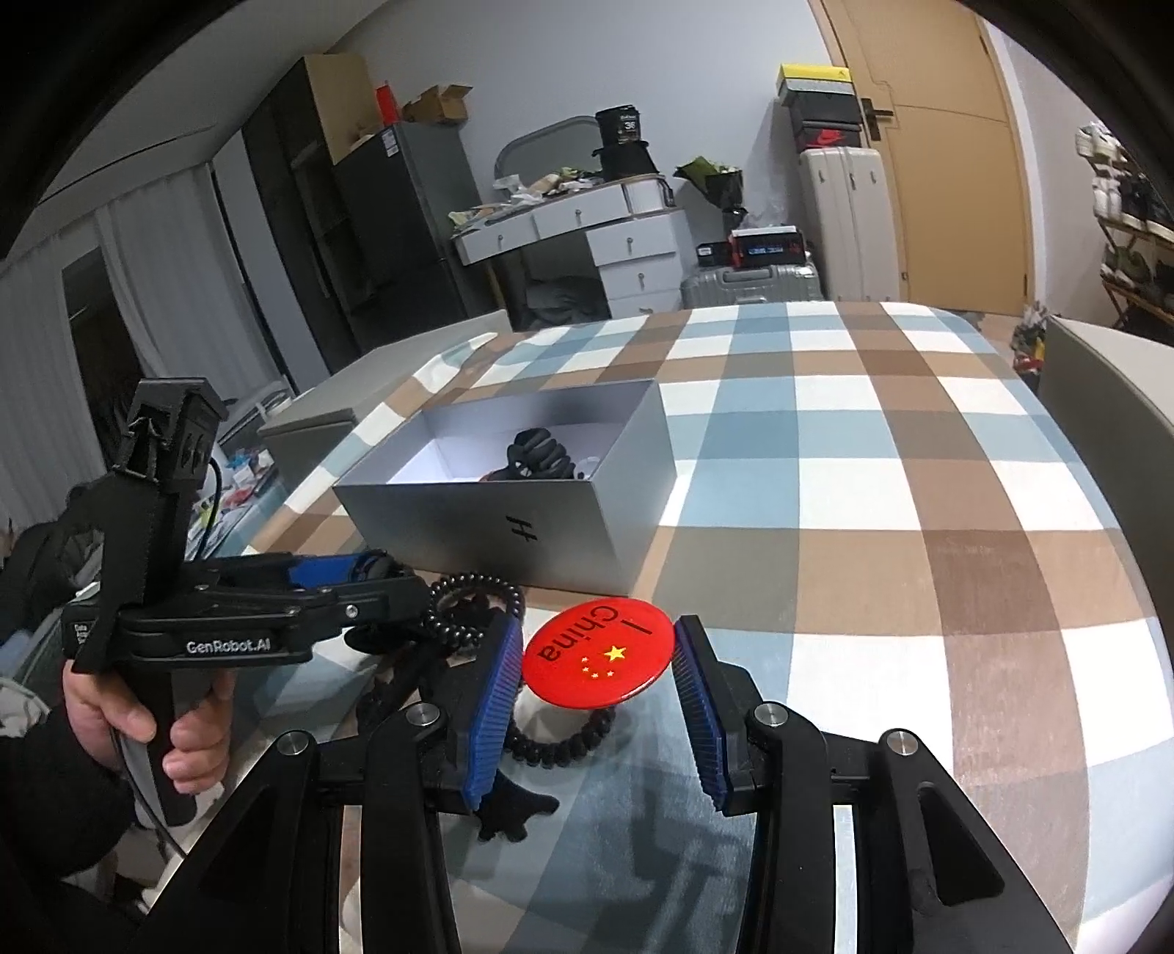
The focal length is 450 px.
Prompt: Say the depth of the red round badge. Give it in inches. Round it. Answer in JSON.
Response: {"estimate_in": 4}

Prompt: Confirm or deny: the red round badge is wider than 1.1 in. Answer in JSON.
Response: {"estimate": true}

Prompt: Quick check: how far is the grey box at (560,534) from the red round badge at (601,650), in inches? Round it. Answer in JSON.
Response: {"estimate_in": 3}

